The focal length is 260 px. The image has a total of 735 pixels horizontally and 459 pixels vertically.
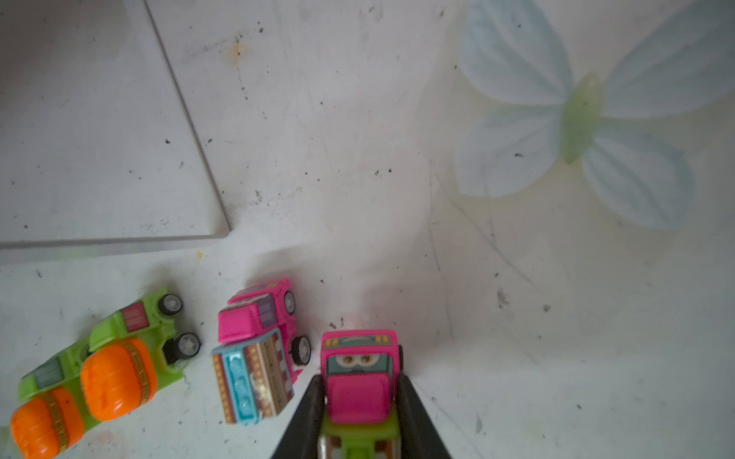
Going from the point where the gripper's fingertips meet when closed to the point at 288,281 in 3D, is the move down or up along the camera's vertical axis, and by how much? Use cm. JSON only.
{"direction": "up", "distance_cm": 3.2}

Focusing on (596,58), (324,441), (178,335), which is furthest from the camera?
(178,335)

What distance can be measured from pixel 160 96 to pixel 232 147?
2.08 inches

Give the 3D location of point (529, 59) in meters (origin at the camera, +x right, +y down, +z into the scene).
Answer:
(0.069, -0.070, 0.105)

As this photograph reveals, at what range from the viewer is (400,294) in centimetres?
12.0

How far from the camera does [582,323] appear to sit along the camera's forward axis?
4.15 inches

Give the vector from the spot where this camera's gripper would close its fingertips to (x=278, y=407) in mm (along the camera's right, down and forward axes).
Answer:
(-32, 11, 9)

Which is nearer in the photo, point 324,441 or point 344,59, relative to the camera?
point 324,441

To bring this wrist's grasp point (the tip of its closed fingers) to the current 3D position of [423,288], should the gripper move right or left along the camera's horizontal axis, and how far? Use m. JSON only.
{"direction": "right", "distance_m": 0.030}

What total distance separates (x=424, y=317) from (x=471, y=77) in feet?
0.329

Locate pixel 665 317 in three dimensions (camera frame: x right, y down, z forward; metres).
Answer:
(0.118, 0.027, 0.099)

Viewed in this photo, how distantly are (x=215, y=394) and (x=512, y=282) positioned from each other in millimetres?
164

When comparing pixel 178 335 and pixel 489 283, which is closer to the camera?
pixel 489 283

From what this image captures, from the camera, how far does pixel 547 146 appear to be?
105mm

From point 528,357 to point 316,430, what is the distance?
0.094m

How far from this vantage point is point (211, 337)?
0.472 feet

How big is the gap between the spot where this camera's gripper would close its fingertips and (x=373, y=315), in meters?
0.035

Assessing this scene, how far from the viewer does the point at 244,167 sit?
0.441 feet

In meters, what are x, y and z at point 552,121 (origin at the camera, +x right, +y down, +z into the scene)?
(0.078, -0.046, 0.104)

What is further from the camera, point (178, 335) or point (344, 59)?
point (178, 335)

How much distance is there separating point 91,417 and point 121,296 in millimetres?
61

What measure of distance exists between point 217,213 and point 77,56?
130mm

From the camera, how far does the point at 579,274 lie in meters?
0.105

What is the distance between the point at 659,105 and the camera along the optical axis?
0.097 metres

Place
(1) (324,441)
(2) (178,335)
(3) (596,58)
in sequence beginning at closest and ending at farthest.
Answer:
(1) (324,441) < (3) (596,58) < (2) (178,335)

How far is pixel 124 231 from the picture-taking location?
6.06 inches

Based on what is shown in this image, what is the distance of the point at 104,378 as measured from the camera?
11.0 cm
